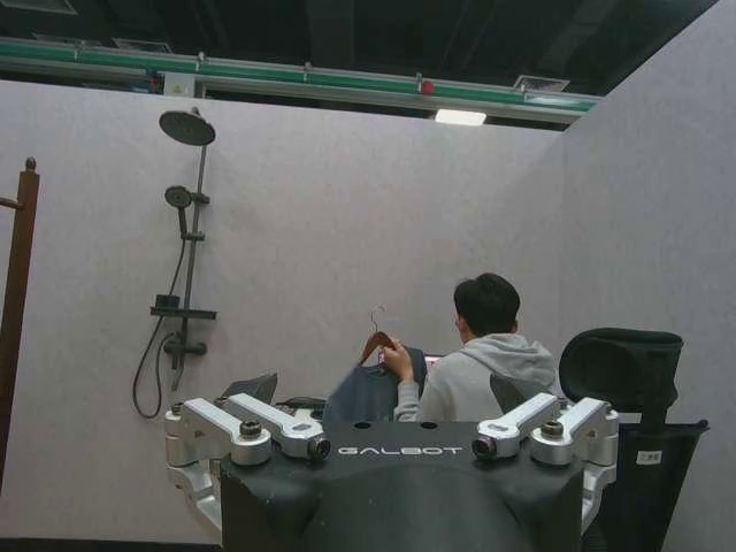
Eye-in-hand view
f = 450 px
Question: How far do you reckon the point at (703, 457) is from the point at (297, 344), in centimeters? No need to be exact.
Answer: Straight line: 154 cm.

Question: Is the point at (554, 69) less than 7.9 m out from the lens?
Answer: yes

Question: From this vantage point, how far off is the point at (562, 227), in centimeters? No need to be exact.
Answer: Somewhere near 221 cm.

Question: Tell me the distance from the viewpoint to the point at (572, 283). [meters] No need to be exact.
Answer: Somewhere near 2.10 m.

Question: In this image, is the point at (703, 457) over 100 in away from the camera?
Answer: no

